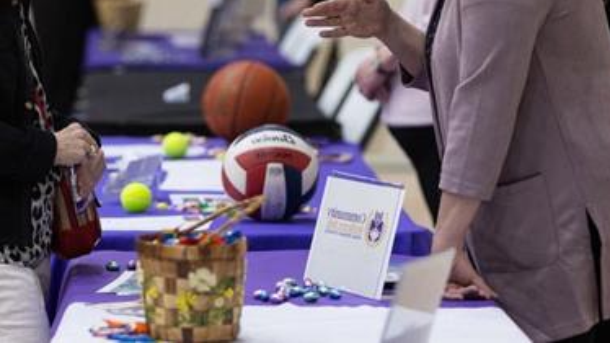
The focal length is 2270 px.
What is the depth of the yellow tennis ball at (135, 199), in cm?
479.6
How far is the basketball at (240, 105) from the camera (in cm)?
626.3
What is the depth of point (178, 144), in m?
5.960
